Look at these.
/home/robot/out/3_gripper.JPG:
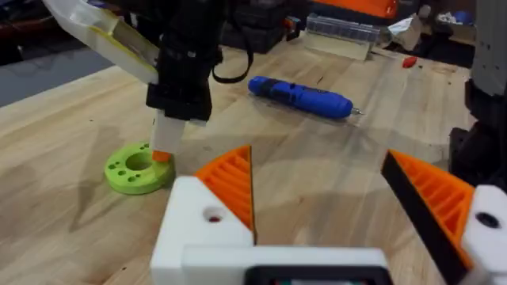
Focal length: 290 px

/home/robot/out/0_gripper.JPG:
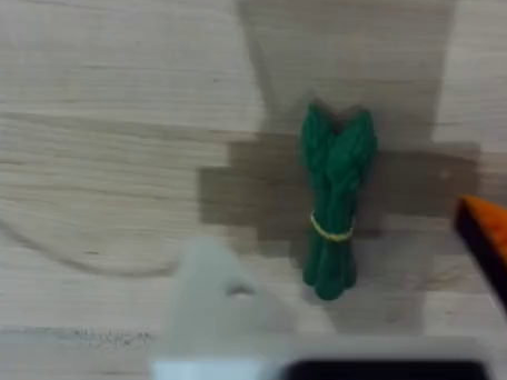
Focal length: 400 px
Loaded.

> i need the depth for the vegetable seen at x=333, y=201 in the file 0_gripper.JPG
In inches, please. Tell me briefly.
Around 6.9 inches.
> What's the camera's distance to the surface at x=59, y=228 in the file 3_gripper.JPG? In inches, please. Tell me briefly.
The camera is 12.7 inches from the surface at x=59, y=228 in the file 3_gripper.JPG.
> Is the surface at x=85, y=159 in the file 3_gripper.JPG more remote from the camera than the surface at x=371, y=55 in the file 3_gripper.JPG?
no
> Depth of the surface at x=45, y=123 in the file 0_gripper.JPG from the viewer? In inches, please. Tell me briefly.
Looks like 7.3 inches.
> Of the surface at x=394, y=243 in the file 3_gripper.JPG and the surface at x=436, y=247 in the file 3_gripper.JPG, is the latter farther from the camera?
no
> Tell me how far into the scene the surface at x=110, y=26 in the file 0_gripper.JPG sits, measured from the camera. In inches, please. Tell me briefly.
Roughly 6.5 inches from the viewpoint.
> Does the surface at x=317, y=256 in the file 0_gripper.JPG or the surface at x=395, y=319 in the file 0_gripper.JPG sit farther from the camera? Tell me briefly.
The surface at x=395, y=319 in the file 0_gripper.JPG, I'd say.
